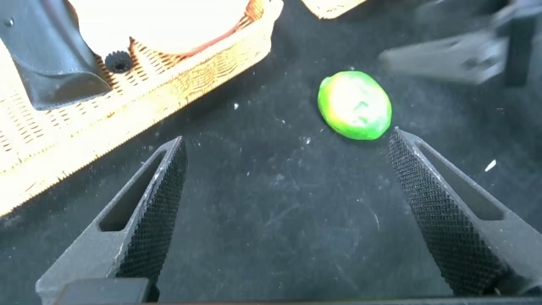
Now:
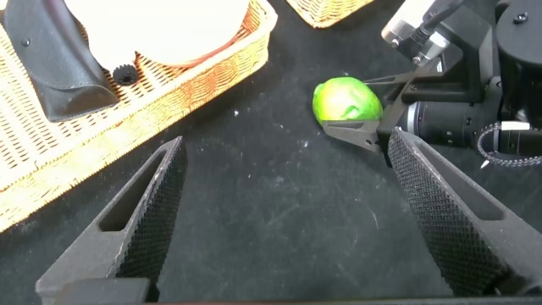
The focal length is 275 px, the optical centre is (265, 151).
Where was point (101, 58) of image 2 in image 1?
[92, 44]
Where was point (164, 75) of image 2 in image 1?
[161, 63]
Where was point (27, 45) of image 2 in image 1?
[11, 25]
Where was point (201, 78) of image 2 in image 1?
[200, 68]
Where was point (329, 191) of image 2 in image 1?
[330, 191]
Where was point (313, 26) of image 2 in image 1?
[319, 17]
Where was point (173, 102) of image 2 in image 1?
[169, 92]
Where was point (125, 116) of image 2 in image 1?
[118, 106]
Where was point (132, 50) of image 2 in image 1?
[126, 36]
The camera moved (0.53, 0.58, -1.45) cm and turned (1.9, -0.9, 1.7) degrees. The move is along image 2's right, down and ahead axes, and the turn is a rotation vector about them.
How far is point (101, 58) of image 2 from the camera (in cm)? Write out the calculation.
Same point in image 1: (92, 44)
Lens distortion: small
Without the rotation = (92, 44) rotated by (-1.9, 0.9, -1.7) degrees = (97, 60)
Shift in x = 97 - 101 = -4 px, too small to triangulate
Estimated depth: about 29.8 cm
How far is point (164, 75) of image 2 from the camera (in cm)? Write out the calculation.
Same point in image 1: (161, 63)
Lens distortion: small
Without the rotation = (161, 63) rotated by (-1.9, 0.9, -1.7) degrees = (165, 76)
Shift in x = 165 - 164 = 1 px, too small to triangulate
Estimated depth: about 32.4 cm
